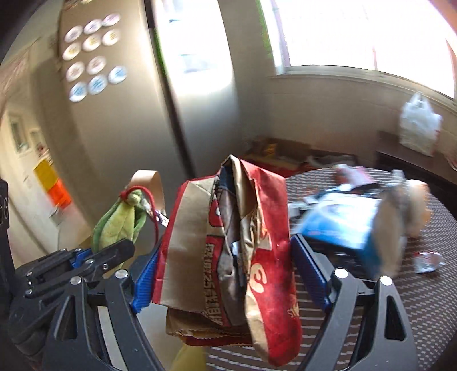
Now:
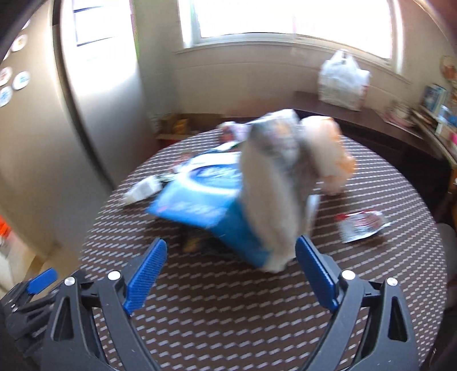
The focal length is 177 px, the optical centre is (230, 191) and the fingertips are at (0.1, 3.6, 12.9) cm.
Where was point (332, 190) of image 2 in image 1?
[413, 233]
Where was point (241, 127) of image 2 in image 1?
[352, 171]
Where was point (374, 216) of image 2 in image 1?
[435, 256]
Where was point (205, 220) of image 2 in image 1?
[352, 245]
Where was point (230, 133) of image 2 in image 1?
[343, 175]
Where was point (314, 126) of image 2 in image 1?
[415, 188]
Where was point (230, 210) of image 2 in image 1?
[368, 240]
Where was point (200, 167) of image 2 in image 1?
[334, 204]
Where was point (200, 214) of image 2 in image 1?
[347, 240]
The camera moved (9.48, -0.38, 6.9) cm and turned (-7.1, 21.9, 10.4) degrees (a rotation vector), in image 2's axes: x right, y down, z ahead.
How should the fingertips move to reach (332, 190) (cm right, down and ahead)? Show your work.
Same point in image 1: (413, 233)
Lens distortion: too large to triangulate
Estimated depth: about 19.8 cm
Right of the camera: about 13.0 cm
Down from the camera: about -0.2 cm
From the fingertips = (right, down, depth) - fingertips = (13.0, -0.2, 19.8) - (0.1, 3.6, 12.9) = (12.9, -3.8, 6.9) cm
If I closed now, would that point be between the fingertips? no
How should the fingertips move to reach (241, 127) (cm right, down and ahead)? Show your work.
Same point in image 1: (352, 171)
Lens distortion: too large to triangulate
Estimated depth: about 31.7 cm
Right of the camera: about 2.1 cm
Down from the camera: about -12.1 cm
From the fingertips = (right, down, depth) - fingertips = (2.1, -12.1, 31.7) - (0.1, 3.6, 12.9) = (2.0, -15.7, 18.8) cm
If I closed now, would that point be between the fingertips? no
